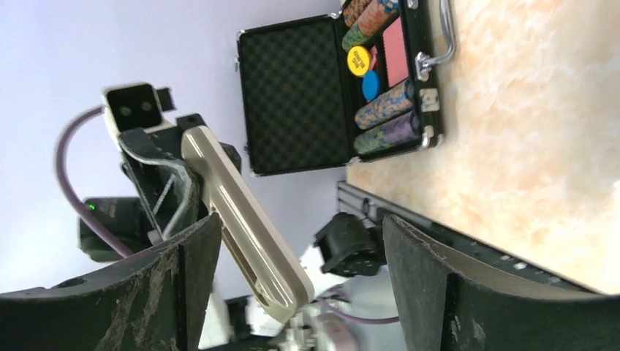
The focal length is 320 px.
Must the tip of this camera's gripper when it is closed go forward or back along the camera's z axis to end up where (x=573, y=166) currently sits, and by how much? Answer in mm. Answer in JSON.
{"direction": "forward", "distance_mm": 121}

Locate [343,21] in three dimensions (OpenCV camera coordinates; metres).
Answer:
(0.063, -0.291, 0.587)

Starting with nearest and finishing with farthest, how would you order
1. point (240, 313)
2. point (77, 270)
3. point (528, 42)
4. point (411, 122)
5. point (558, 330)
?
point (558, 330) → point (528, 42) → point (411, 122) → point (240, 313) → point (77, 270)

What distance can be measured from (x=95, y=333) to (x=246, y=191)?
12.6 cm

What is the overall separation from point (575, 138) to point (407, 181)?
26.1 centimetres

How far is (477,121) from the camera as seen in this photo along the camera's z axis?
1.200 ft

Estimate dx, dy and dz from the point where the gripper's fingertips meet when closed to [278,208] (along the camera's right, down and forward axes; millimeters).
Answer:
(-73, 55, 618)

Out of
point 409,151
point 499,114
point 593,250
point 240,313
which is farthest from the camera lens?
point 240,313

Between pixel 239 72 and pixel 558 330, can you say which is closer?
pixel 558 330

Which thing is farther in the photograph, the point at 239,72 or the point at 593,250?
the point at 239,72

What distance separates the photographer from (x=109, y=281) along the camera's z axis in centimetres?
7.3

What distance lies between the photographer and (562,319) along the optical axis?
4.7cm

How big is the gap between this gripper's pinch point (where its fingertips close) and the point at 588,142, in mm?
263

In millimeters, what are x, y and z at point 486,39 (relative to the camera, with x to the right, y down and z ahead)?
(191, -150, 340)

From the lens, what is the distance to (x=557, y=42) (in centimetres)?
27.2

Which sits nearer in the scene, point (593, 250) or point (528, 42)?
point (593, 250)

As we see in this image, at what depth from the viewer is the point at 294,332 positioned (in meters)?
1.356

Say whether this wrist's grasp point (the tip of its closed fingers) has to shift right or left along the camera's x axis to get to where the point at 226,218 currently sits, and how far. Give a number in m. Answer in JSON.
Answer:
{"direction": "left", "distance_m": 0.045}

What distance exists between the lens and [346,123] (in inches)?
24.20

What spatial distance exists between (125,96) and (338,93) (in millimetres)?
420

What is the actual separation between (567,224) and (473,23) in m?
0.233

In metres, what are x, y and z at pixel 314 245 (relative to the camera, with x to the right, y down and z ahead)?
(0.006, 0.105, 0.492)

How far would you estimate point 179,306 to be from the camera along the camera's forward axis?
10.0 cm

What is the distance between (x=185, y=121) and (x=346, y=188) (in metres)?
0.515

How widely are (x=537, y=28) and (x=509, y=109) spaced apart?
76 mm

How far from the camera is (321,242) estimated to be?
0.484 meters

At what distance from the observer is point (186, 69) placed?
26.02 inches
